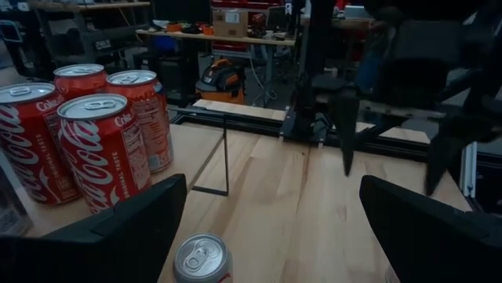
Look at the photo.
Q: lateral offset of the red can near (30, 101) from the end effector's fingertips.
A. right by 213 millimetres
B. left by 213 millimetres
B. left by 213 millimetres
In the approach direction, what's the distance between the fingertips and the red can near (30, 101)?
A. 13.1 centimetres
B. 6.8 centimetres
A. 13.1 centimetres
